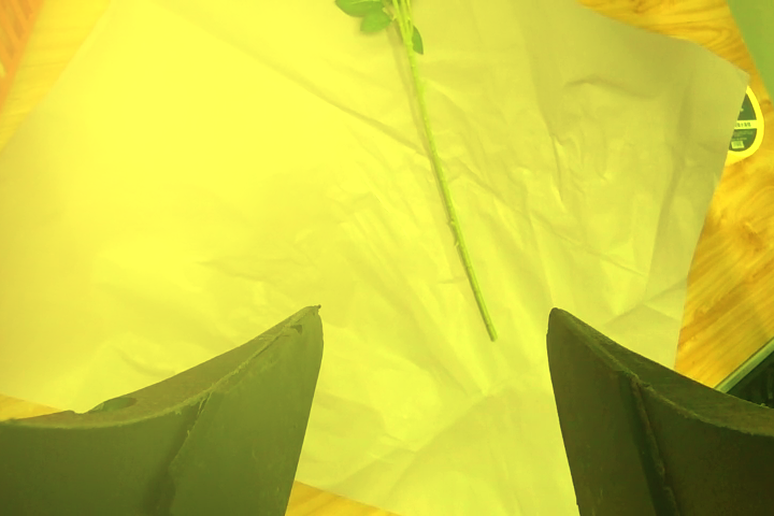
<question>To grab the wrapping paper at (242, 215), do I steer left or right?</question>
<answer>Left</answer>
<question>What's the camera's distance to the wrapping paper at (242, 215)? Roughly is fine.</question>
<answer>About 33 centimetres</answer>
